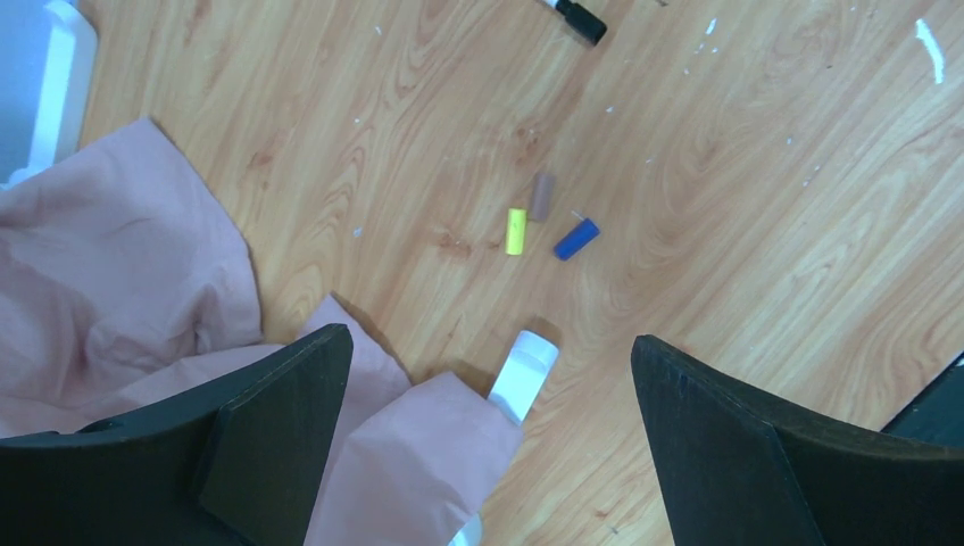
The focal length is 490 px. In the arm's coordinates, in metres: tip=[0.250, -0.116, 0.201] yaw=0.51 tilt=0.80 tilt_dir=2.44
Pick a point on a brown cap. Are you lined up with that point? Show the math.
Brown cap: at (543, 182)
Going straight down, the gripper lands at: (590, 270)
Gap right in the picture ≈ -0.031 m
Gap up in the picture ≈ 0.057 m
Picture right, in the arm's axes = (cos(yaw), sin(yaw)) = (cos(0.51), sin(0.51)) = (0.873, 0.488)
Picture up, in the arm's axes = (-sin(yaw), cos(yaw)) = (-0.488, 0.873)
Move = gap right × picture right + gap up × picture up = -0.031 × (0.873, 0.488) + 0.057 × (-0.488, 0.873) = (-0.055, 0.035) m
Target = tip + move = (0.250, -0.116) + (-0.055, 0.035) = (0.195, -0.081) m
Length of the move = √((-0.055)² + 0.035²) = 0.065 m
Lined up (within 0.02 m)? 0.065 ≥ 0.02, so no
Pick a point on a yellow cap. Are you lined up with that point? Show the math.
Yellow cap: at (516, 213)
Going straight down, the gripper lands at: (590, 270)
Gap right in the picture ≈ -0.048 m
Gap up in the picture ≈ 0.037 m
Picture right, in the arm's axes = (cos(yaw), sin(yaw)) = (cos(0.51), sin(0.51)) = (0.873, 0.488)
Picture up, in the arm's axes = (-sin(yaw), cos(yaw)) = (-0.488, 0.873)
Move = gap right × picture right + gap up × picture up = -0.048 × (0.873, 0.488) + 0.037 × (-0.488, 0.873) = (-0.060, 0.009) m
Target = tip + move = (0.250, -0.116) + (-0.060, 0.009) = (0.190, -0.107) m
Length of the move = √((-0.060)² + 0.009²) = 0.061 m
Lined up (within 0.02 m)? 0.061 ≥ 0.02, so no
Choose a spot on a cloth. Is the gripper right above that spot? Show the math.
Cloth: at (132, 312)
Going straight down, the gripper lands at: (590, 270)
Gap right in the picture ≈ -0.377 m
Gap up in the picture ≈ -0.051 m
Picture right, in the arm's axes = (cos(yaw), sin(yaw)) = (cos(0.51), sin(0.51)) = (0.873, 0.488)
Picture up, in the arm's axes = (-sin(yaw), cos(yaw)) = (-0.488, 0.873)
Move = gap right × picture right + gap up × picture up = -0.377 × (0.873, 0.488) + (-0.051) × (-0.488, 0.873) = (-0.304, -0.228) m
Target = tip + move = (0.250, -0.116) + (-0.304, -0.228) = (-0.054, -0.344) m
Length of the move = √((-0.304)² + (-0.228)²) = 0.380 m
Lined up (within 0.02 m)? 0.380 ≥ 0.02, so no
